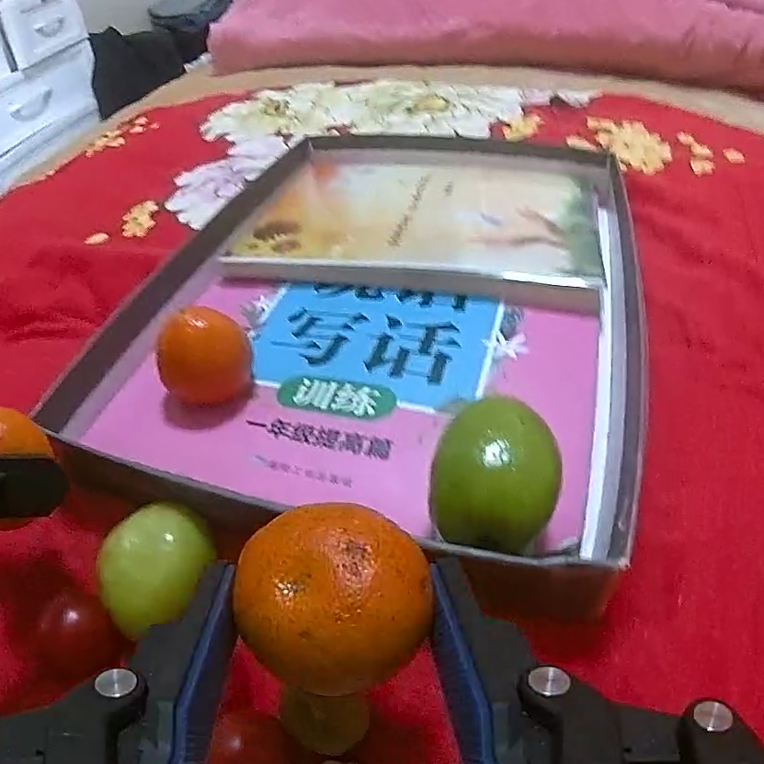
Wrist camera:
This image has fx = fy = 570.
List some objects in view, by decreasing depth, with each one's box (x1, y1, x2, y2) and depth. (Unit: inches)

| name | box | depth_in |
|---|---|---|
| yellow book | [222, 154, 603, 311] | 11.1 |
| pink book | [79, 279, 599, 553] | 9.1 |
| green fruit | [97, 503, 217, 640] | 6.6 |
| red tomato | [38, 591, 120, 683] | 6.5 |
| green fruit | [429, 395, 562, 555] | 5.8 |
| gray shallow box | [34, 136, 646, 618] | 5.4 |

